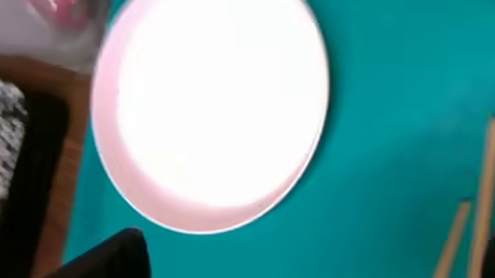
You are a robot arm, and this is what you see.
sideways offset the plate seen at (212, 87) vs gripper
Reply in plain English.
Roughly 7.0 centimetres to the left for the plate.
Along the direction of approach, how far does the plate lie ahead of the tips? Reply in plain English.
The plate: 20.3 centimetres.
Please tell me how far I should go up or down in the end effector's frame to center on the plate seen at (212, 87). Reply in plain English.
The gripper should go 5.1 centimetres down.
